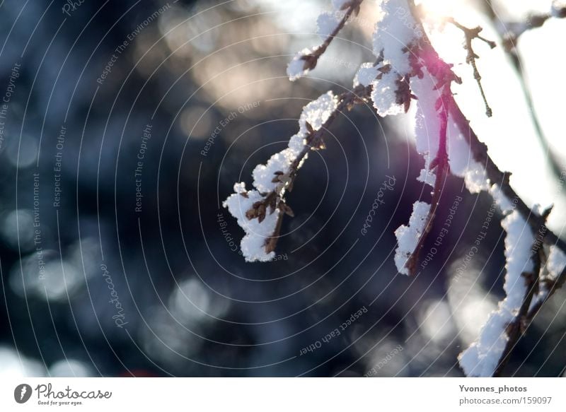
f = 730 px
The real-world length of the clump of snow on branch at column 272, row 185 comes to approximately 7.8 centimetres.
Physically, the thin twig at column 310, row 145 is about 7.5 centimetres in length.
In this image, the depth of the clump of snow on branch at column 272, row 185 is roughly 28.9 centimetres.
